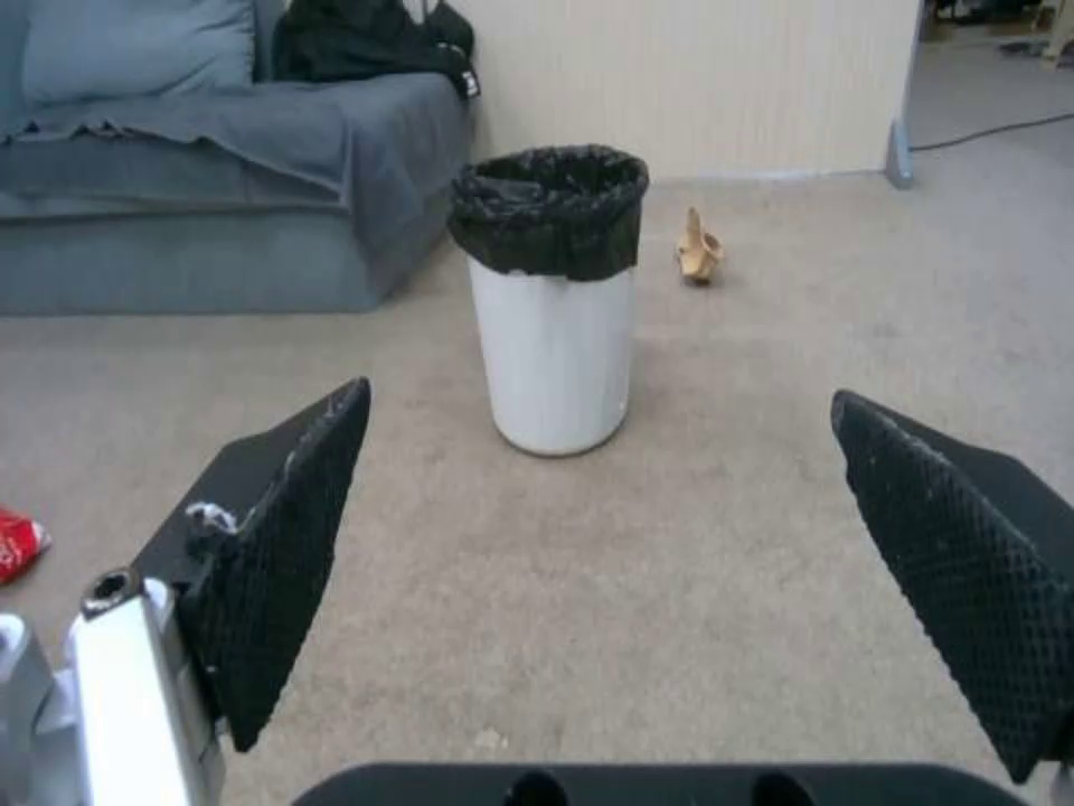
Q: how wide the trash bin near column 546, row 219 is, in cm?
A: 19.9 centimetres.
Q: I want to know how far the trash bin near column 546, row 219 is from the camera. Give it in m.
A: 0.578 metres.
